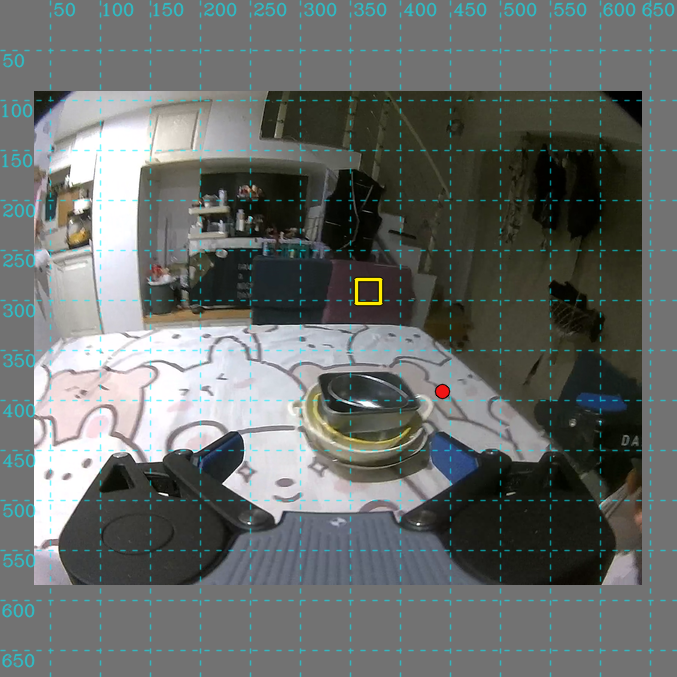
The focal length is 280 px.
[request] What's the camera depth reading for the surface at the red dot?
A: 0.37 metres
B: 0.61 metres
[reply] B: 0.61 metres
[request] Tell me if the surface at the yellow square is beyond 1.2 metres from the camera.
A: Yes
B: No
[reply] A: Yes
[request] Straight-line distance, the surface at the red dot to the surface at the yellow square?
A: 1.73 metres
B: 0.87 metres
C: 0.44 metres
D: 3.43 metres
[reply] A: 1.73 metres
